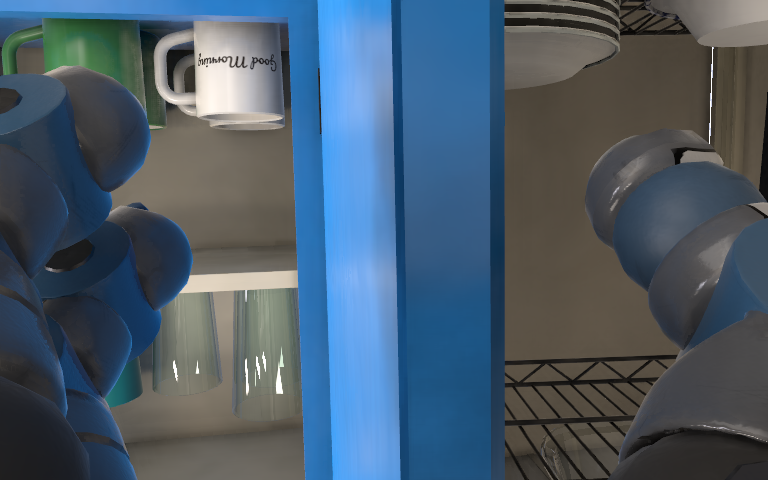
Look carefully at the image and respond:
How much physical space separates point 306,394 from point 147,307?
16.62 inches

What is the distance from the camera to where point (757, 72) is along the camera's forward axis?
5.811ft

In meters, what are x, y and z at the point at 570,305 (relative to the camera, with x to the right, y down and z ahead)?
(0.657, 0.231, 2.070)

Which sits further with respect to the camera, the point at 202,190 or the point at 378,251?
the point at 202,190

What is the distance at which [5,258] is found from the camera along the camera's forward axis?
69 mm

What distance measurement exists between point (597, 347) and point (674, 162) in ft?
7.105

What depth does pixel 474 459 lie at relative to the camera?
0.106 metres

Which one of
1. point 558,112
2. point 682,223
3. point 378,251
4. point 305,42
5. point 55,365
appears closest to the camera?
point 55,365

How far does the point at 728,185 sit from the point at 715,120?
2.212 metres

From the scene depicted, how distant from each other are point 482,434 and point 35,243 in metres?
0.078

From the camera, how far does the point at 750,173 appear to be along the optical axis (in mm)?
1818

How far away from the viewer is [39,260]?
0.083m

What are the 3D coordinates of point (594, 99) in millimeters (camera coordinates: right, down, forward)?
(720, -481, 2010)

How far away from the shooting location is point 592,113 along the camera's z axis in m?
2.014

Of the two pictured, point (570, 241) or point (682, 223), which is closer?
point (682, 223)

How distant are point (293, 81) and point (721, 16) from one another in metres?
0.322

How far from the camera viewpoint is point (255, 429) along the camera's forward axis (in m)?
0.757

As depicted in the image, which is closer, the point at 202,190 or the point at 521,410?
the point at 202,190

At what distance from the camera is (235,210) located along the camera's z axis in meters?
0.726

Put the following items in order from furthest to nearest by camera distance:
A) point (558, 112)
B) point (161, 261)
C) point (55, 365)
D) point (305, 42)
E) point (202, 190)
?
point (558, 112), point (202, 190), point (305, 42), point (161, 261), point (55, 365)

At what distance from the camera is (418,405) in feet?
0.339

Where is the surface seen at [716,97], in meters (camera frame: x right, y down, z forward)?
(1.117, -0.479, 1.975)
